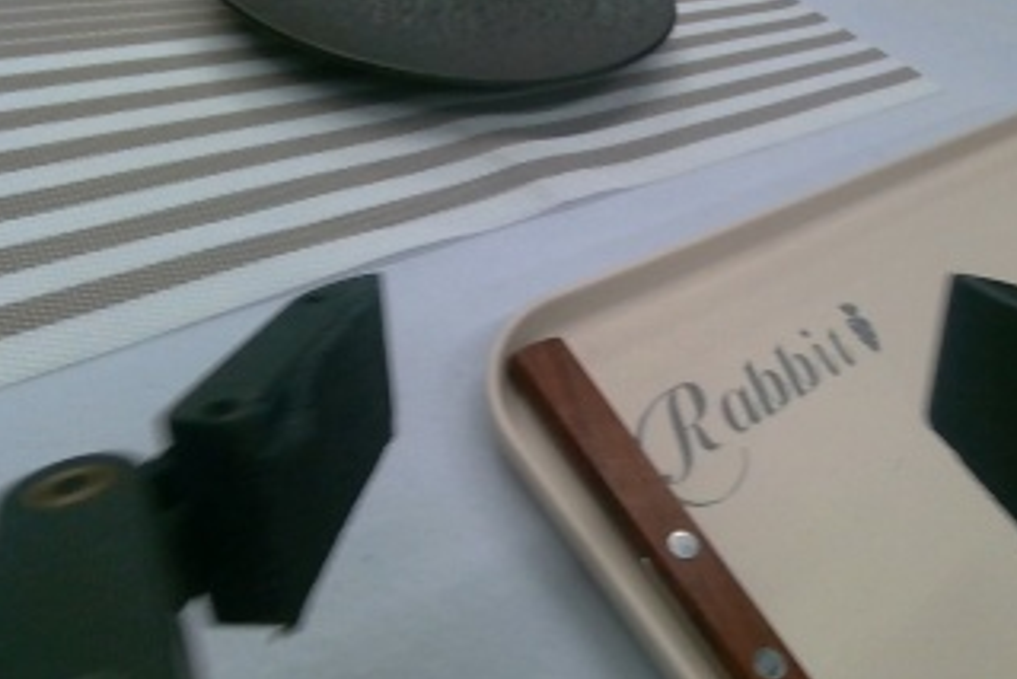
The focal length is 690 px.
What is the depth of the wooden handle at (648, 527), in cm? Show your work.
Actual size: about 1.3 cm
Endpoints: (631, 540), (680, 505)
Apparent size = sqrt((680 - 631)^2 + (540 - 505)^2) = 60 px
Distance = focal length * actual size / apparent size = 690 * 1.3 / 60 = 14.9 cm
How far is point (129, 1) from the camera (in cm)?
28.3
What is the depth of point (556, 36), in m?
0.31
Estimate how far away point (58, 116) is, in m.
0.22
